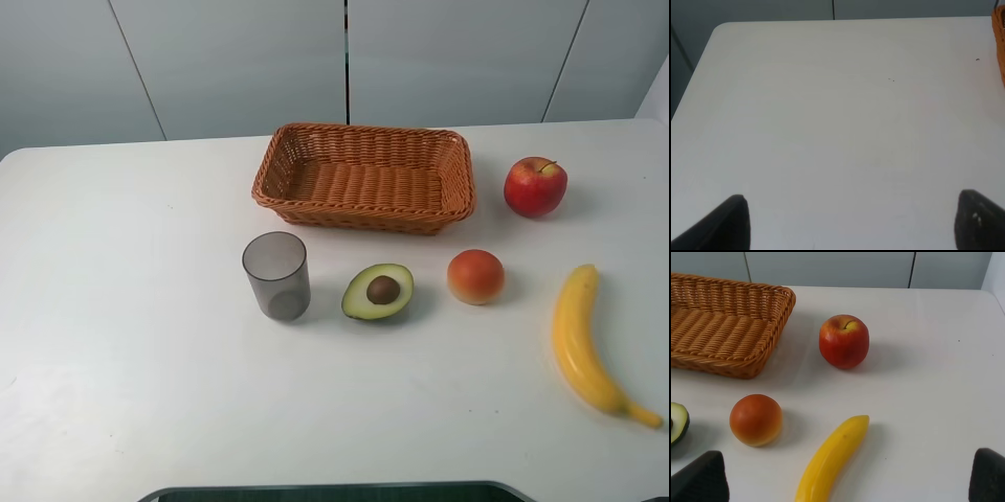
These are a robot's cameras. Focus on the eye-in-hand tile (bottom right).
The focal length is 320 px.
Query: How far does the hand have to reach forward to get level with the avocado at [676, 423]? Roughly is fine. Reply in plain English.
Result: Close to 26 cm.
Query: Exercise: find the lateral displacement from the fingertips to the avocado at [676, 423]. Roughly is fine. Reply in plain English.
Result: I'd say 20 cm to the left.
